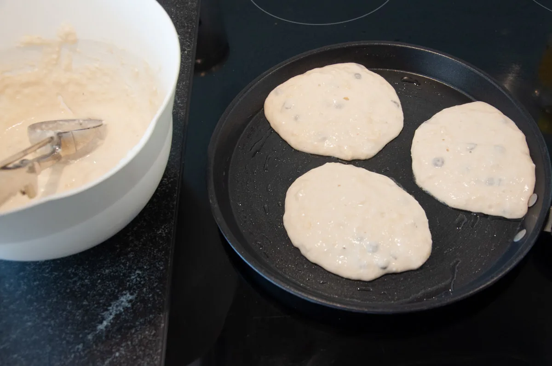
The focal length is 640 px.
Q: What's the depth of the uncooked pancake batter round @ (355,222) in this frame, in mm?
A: 485mm.
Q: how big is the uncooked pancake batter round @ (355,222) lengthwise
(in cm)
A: 12cm.
